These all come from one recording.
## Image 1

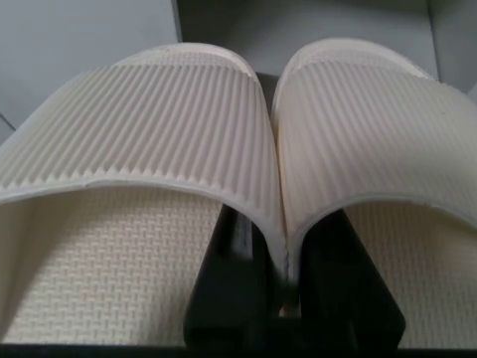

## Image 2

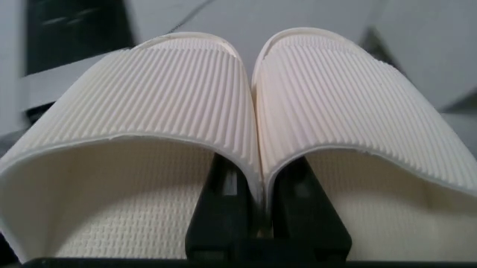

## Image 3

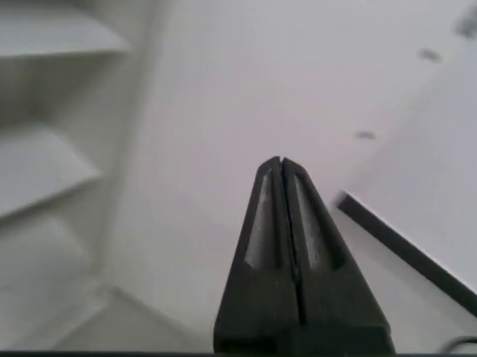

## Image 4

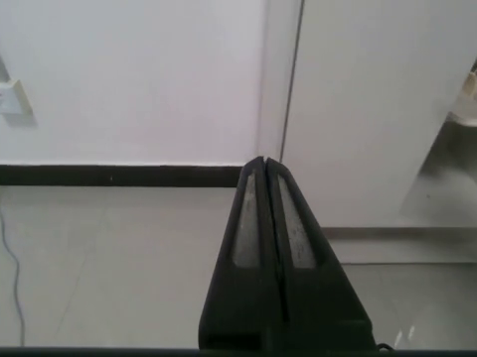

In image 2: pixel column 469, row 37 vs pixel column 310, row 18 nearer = pixel column 469, row 37
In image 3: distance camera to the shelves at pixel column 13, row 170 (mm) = 347
